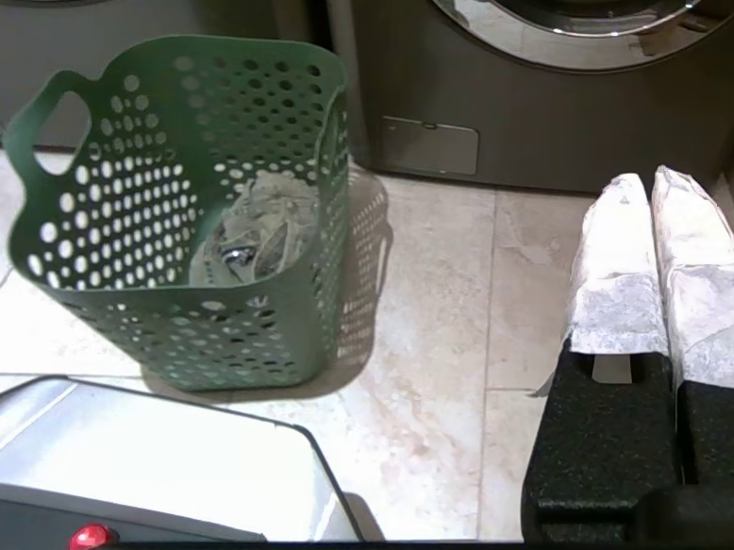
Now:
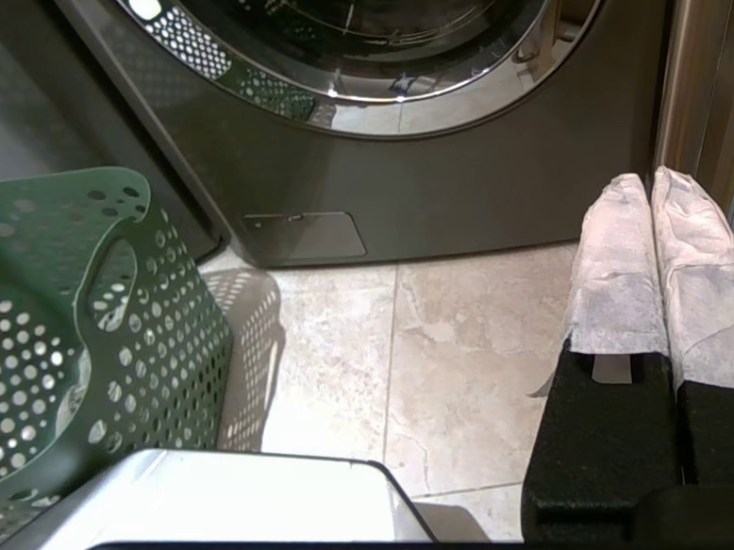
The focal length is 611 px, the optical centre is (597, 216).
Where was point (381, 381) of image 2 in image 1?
[483, 288]
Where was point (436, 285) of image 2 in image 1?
[532, 214]
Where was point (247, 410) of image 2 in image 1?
[361, 293]
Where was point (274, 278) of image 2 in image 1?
[381, 182]
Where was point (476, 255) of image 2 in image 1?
[567, 194]
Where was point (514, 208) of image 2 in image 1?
[620, 156]
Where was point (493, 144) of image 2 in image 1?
[628, 92]
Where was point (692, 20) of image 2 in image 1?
out of view
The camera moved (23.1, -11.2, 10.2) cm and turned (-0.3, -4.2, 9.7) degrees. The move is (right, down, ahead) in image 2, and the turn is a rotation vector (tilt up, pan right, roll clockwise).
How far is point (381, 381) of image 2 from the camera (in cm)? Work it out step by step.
In image 1: (483, 288)
Lens distortion: small
Corrected for the turn = (483, 288) rotated by (0.3, 4.2, -9.7) degrees = (542, 298)
Disparity in x = 542 − 381 = 161 px
Pixels from centre = 542 − 597 = -55 px
Depth = (focal length × move right − pixels from centre × move ahead) ÷ disparity = (611 × 23.1 − (-55) × 10.2) ÷ 161 = (14114.1 − (-561)) ÷ 161 = 14675.1 ÷ 161 = 91.1 cm
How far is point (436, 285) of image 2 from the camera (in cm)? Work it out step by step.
In image 1: (532, 214)
Lens distortion: small
Corrected for the turn = (532, 214) rotated by (0.3, 4.2, -9.7) degrees = (577, 218)
Disparity in x = 577 − 436 = 141 px
Pixels from centre = 577 − 597 = -20 px
Depth = (focal length × move right − pixels from centre × move ahead) ÷ disparity = (611 × 23.1 − (-20) × 10.2) ÷ 141 = (14114.1 − (-204)) ÷ 141 = 14318.1 ÷ 141 = 101.5 cm
